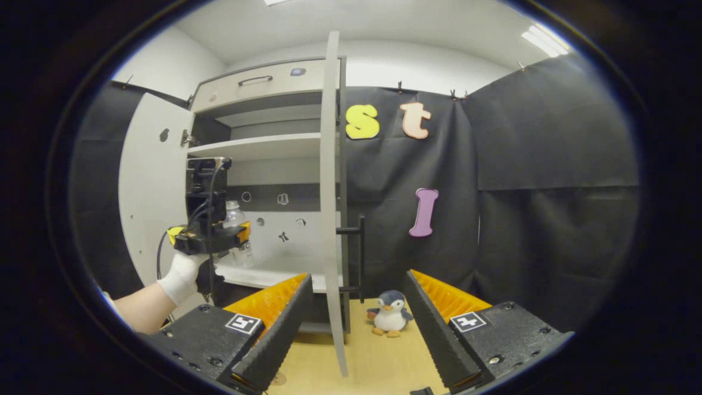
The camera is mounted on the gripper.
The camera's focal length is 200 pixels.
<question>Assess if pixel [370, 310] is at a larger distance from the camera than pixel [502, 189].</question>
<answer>No.</answer>
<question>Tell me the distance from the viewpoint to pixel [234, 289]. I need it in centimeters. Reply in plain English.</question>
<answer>The camera is separated from pixel [234, 289] by 61 cm.</answer>
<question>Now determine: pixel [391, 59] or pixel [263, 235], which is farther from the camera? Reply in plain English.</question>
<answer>Of the pair pixel [391, 59] and pixel [263, 235], the one farther out is pixel [391, 59].</answer>
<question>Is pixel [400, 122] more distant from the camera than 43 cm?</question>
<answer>Yes.</answer>
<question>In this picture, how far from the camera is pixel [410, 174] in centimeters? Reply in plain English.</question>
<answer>The distance between the camera and pixel [410, 174] comes out to 102 cm.</answer>
